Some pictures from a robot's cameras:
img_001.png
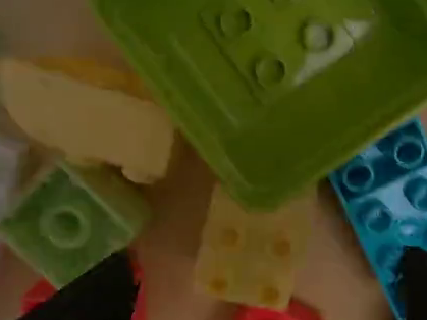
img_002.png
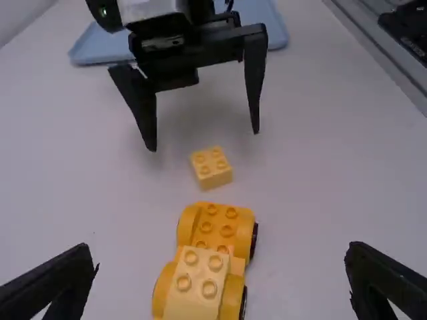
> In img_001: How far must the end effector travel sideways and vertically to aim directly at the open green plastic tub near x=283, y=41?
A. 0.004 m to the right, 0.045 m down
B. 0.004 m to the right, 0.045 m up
B. 0.004 m to the right, 0.045 m up
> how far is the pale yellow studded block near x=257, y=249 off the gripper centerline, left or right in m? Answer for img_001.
0.003 m to the left.
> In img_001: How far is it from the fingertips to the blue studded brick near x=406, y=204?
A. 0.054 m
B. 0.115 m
A. 0.054 m
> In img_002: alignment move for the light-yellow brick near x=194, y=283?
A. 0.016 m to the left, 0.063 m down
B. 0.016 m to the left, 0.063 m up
A. 0.016 m to the left, 0.063 m down
